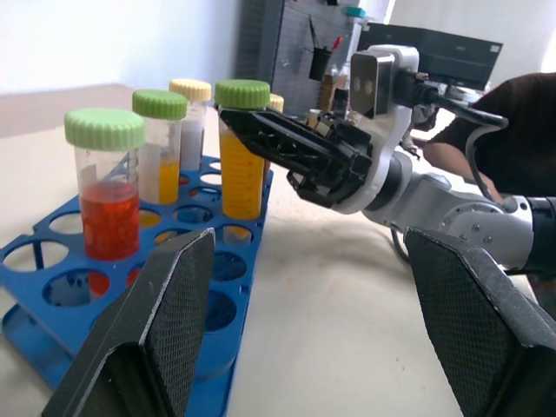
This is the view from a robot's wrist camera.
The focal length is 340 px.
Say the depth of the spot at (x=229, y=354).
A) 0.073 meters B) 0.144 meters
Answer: B
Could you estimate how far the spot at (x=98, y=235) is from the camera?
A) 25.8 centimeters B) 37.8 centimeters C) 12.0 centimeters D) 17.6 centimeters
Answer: D
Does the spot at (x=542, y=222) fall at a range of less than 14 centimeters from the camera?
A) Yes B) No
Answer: B
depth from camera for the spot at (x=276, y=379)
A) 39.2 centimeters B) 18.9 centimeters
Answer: B
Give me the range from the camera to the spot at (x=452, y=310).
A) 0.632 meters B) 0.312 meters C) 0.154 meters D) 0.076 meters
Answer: D
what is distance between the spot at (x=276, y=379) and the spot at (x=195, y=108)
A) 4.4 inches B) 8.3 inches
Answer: B
